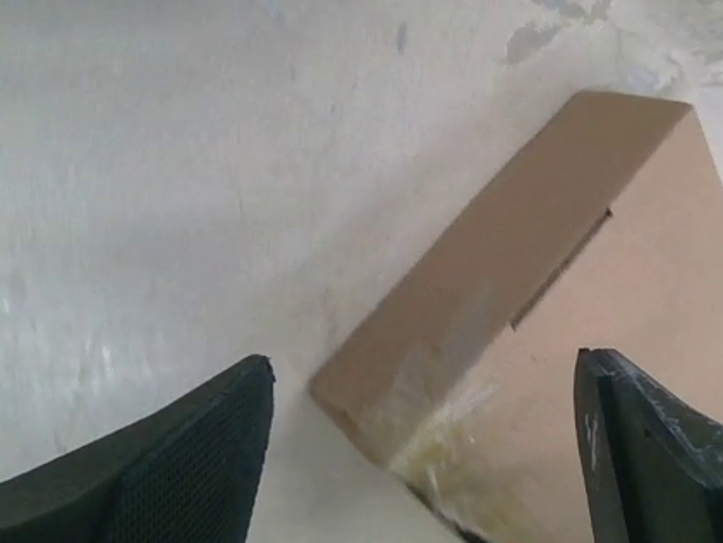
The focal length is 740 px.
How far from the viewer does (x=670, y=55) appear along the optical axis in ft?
1.160

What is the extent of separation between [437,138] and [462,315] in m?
0.074

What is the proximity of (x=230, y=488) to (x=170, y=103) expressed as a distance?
153 millimetres

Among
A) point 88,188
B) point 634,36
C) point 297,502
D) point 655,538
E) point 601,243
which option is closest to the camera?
point 655,538

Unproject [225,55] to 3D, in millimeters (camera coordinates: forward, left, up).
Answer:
(244, 43, 70)

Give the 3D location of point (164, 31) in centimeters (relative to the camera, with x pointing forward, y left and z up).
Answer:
(23.3, 5.9, 7.3)

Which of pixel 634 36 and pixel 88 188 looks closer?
pixel 88 188

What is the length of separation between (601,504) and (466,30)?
213 mm

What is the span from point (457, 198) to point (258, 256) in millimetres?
89

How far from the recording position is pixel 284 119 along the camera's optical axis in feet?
0.854

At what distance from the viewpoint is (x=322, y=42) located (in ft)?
0.850

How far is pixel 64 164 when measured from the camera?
9.05 inches

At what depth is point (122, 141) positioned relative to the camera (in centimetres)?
23.6

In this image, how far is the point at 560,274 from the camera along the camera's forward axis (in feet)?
0.853

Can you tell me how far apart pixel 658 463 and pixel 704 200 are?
0.234 metres

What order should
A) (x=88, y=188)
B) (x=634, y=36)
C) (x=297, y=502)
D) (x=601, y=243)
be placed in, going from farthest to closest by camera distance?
(x=634, y=36) > (x=297, y=502) > (x=601, y=243) > (x=88, y=188)

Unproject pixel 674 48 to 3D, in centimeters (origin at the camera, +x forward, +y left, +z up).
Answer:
(35.3, -15.9, 11.4)

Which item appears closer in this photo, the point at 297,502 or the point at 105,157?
the point at 105,157

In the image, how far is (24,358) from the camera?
24.0cm

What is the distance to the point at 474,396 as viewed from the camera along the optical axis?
0.832 feet

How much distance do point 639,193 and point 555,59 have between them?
8.0 cm

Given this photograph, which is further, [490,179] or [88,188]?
[490,179]

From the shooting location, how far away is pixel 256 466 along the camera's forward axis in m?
0.136
